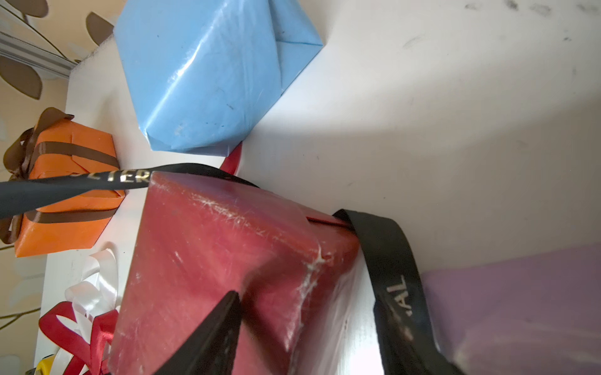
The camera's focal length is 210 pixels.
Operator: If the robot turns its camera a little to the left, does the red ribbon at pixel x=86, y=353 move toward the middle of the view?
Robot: yes
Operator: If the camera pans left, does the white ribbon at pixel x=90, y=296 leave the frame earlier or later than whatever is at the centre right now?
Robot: later
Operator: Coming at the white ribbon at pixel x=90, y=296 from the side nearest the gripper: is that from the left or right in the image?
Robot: right
